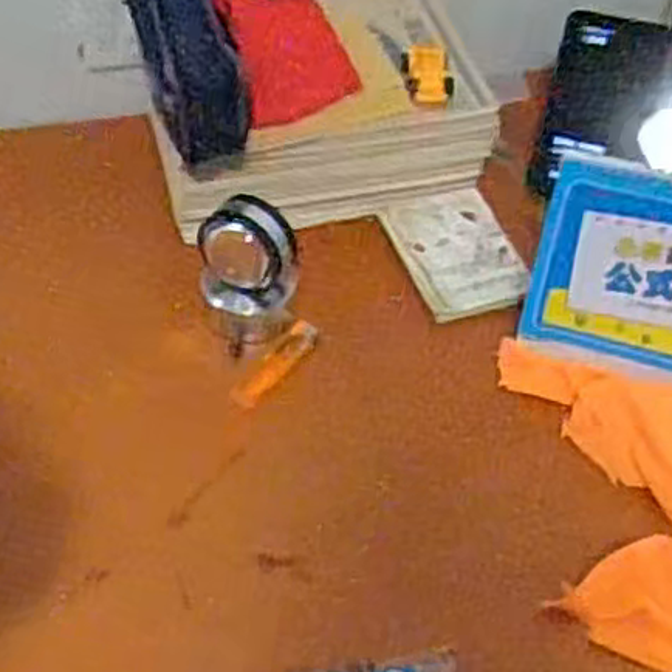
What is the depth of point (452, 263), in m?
0.843
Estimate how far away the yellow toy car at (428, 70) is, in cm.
83.5
